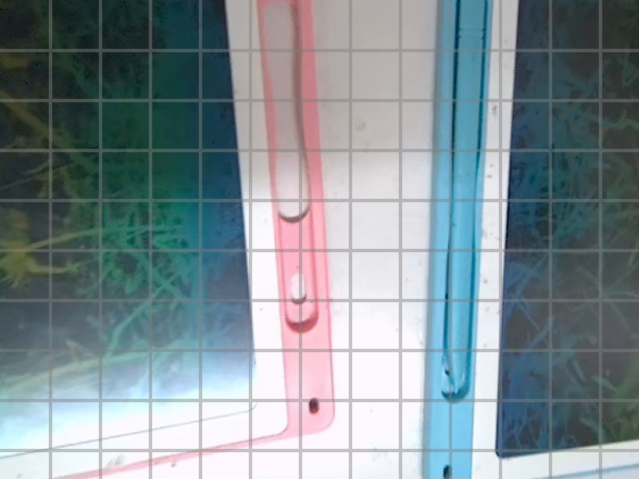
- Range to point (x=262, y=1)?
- 16.7 centimetres
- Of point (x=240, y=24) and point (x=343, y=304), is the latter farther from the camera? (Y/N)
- Y
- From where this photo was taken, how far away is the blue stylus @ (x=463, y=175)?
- 19.1 centimetres
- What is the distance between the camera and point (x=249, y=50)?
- 16.9 centimetres
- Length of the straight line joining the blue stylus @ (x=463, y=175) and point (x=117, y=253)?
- 10.5 centimetres
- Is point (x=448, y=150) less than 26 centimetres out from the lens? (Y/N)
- Y
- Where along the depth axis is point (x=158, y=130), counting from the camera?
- 16.9 centimetres
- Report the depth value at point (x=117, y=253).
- 17.4 centimetres
